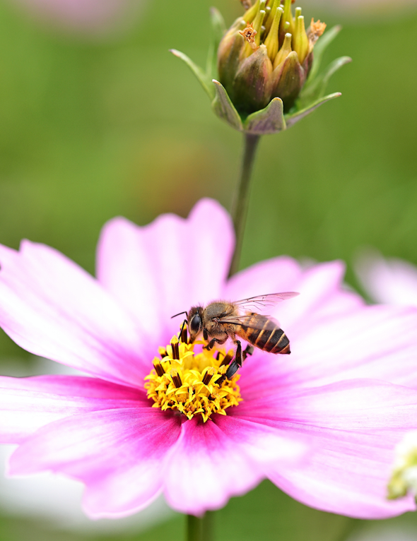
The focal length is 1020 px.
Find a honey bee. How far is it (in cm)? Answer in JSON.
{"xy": [239, 325], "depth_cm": 13.9}
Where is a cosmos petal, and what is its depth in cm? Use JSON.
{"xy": [104, 455], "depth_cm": 11.1}
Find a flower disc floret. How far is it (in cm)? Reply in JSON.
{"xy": [192, 380], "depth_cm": 13.2}
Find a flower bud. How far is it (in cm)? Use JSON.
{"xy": [253, 82], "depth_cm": 11.2}
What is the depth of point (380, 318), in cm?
13.4
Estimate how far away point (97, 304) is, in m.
0.137
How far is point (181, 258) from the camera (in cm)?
14.7
